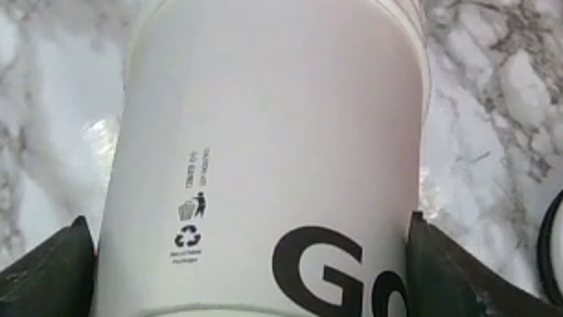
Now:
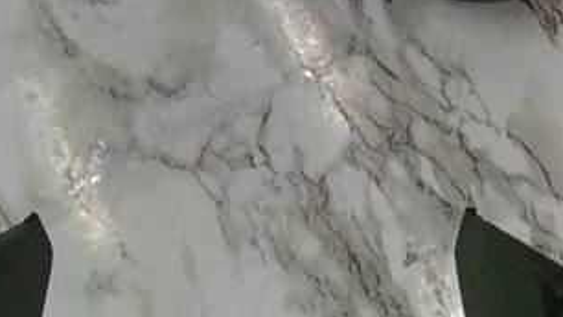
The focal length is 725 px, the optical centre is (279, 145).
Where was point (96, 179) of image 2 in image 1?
out of view
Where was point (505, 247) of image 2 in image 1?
on the gripper
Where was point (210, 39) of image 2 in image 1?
out of view
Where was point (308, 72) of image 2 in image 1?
out of view
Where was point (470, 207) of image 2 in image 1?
out of view
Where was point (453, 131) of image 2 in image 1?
out of view
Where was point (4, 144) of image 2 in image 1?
out of view
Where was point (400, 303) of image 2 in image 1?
out of view
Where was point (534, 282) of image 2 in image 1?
on the gripper
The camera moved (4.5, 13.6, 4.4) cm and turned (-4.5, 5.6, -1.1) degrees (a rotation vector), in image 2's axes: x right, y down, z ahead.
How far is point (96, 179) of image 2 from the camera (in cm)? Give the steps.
In image 1: out of view, so can't triangulate
Estimated depth ≈ 33.8 cm
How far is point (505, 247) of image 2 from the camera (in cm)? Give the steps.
In image 1: it moves with the camera, so can't triangulate
Estimated depth ≈ 12.5 cm
